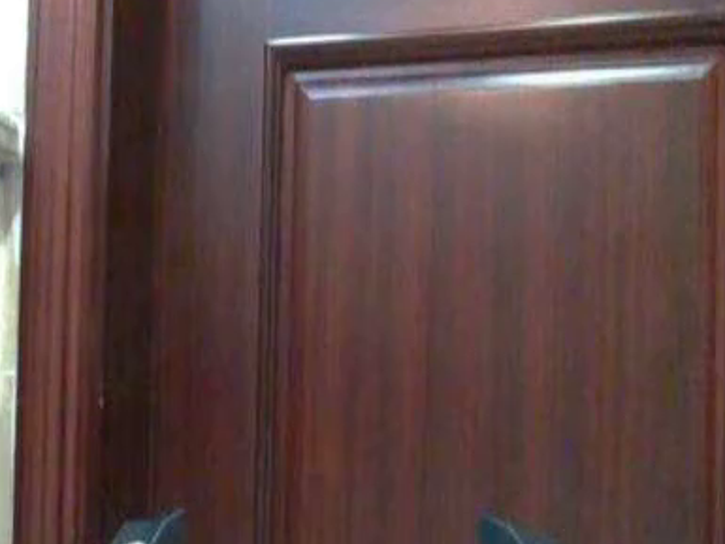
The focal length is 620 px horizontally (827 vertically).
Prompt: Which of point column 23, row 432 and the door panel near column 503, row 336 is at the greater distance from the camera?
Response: door panel near column 503, row 336

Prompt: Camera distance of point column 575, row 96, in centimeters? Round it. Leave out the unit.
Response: 61

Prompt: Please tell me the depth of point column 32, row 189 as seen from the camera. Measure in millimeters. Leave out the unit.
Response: 528

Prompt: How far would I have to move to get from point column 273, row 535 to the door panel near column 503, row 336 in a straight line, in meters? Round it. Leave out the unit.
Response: 0.27

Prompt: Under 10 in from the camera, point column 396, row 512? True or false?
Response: False

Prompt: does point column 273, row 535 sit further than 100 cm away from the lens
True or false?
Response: False

